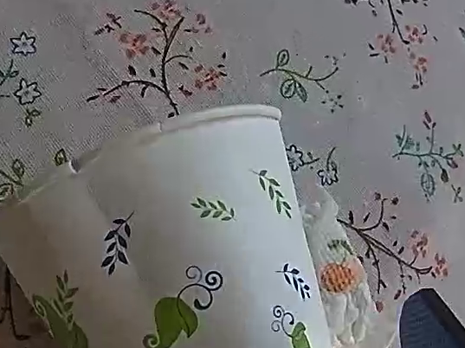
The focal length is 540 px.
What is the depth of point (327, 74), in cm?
20.6
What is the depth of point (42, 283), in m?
0.118
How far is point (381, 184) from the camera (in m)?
0.197
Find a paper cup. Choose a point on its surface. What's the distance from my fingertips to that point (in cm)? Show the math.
Where the fingertips would meet: at (192, 298), depth ≈ 12.9 cm
Paper cup: at (160, 254), depth ≈ 11.4 cm
Forward = object depth − fingertip depth = 11.4 − 12.9 = -1.5 cm
Right of the fingertips ≈ -0.7 cm
Down from the fingertips ≈ -1.4 cm
Total distance = √(forward² + right² + down²) = √((-1.5)² + (-0.7)² + (-1.4)²) = 2.2 cm
